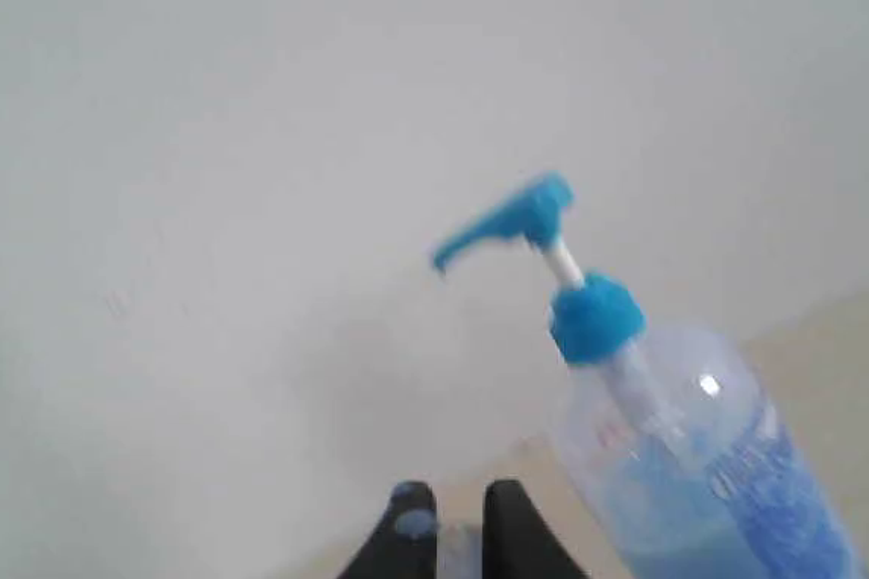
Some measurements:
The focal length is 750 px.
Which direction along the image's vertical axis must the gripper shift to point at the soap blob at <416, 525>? up
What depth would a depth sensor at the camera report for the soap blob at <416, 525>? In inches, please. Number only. 4.1
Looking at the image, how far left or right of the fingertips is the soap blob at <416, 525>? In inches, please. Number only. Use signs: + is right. -0.3
